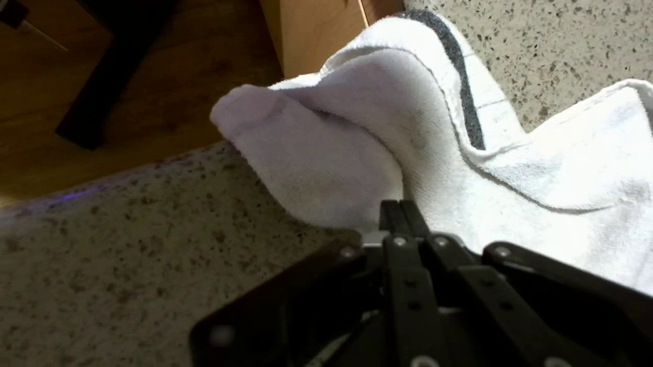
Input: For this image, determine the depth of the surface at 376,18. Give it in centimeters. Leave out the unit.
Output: 38.0
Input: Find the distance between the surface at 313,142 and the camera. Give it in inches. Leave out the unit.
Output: 7.5
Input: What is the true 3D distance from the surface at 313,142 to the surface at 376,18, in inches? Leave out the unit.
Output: 9.7
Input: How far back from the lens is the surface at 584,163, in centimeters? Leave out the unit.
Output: 27.1
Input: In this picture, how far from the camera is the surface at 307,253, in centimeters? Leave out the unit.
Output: 24.0
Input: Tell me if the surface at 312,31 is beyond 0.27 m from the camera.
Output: yes
